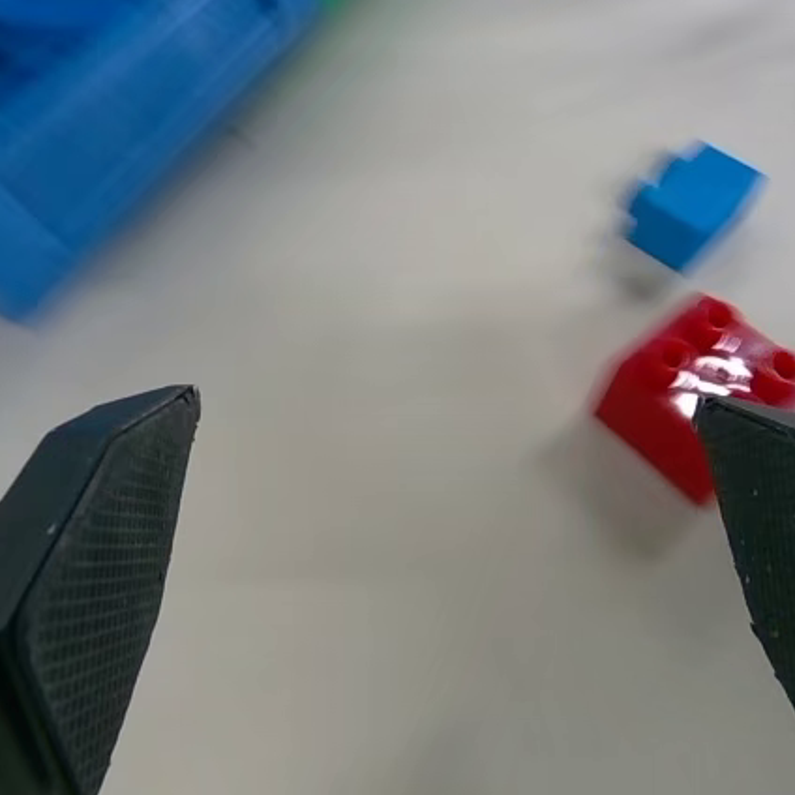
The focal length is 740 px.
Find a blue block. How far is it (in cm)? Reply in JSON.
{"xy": [704, 188], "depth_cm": 19.0}
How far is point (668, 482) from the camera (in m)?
0.158
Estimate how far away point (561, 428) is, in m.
0.165
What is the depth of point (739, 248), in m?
0.199
